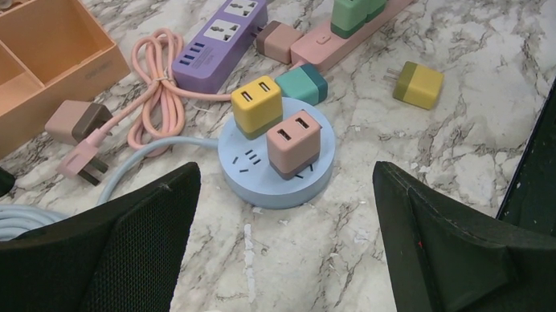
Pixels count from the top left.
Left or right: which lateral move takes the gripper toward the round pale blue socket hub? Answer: left
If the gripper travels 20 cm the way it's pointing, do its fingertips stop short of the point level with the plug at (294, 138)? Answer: nope
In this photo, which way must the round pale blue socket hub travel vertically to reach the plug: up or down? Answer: up
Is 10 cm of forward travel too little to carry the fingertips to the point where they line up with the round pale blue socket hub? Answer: nope
